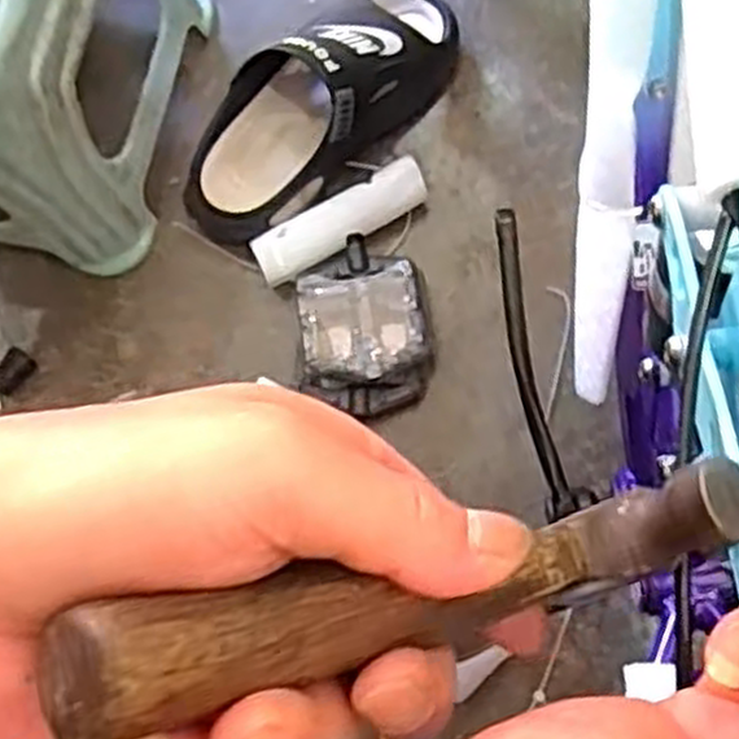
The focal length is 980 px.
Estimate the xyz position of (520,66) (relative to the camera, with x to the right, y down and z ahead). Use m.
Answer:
(0.132, -0.265, 0.830)

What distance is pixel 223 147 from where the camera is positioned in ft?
2.65

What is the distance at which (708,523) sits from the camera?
253mm

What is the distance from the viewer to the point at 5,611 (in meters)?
0.20

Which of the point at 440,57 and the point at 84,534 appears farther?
the point at 440,57

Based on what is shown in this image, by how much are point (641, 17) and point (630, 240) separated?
0.12 metres

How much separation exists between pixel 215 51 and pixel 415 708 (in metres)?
0.76

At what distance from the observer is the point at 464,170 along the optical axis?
82.1cm

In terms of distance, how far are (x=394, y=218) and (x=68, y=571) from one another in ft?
2.10

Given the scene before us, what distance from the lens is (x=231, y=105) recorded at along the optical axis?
2.622ft

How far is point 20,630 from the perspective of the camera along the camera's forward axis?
0.20 metres

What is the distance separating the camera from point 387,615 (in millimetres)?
217

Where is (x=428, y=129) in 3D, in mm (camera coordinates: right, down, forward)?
(51, -208, 831)

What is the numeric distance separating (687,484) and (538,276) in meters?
0.54

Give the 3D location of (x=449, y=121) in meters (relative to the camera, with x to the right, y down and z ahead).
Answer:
(0.069, -0.215, 0.831)

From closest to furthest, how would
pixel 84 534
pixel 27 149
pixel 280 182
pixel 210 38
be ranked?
pixel 84 534, pixel 27 149, pixel 280 182, pixel 210 38

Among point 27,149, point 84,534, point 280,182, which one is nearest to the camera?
point 84,534

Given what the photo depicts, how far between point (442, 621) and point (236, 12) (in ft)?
2.49

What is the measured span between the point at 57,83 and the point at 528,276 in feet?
1.23

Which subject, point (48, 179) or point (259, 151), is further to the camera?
point (259, 151)

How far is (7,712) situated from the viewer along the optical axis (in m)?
0.21

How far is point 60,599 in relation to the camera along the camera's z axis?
0.632 ft

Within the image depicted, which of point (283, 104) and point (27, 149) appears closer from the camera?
point (27, 149)
